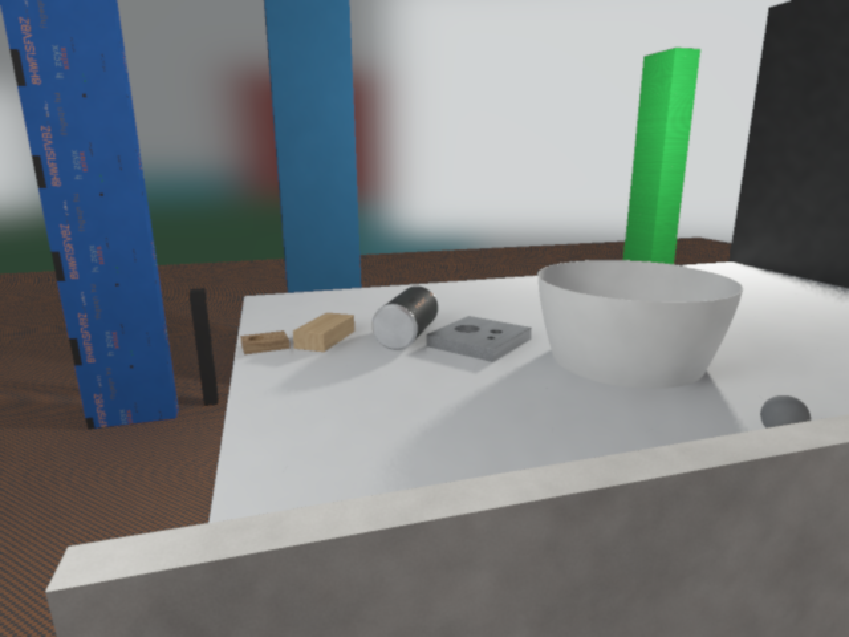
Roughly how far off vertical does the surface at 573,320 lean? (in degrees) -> 12
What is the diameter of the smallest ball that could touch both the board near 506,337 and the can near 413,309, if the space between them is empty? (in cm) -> 0.8
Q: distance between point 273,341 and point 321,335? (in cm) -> 6.9
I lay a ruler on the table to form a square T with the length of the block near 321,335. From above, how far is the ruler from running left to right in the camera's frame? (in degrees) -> 18
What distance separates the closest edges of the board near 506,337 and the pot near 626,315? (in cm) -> 3.6
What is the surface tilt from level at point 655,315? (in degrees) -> 82
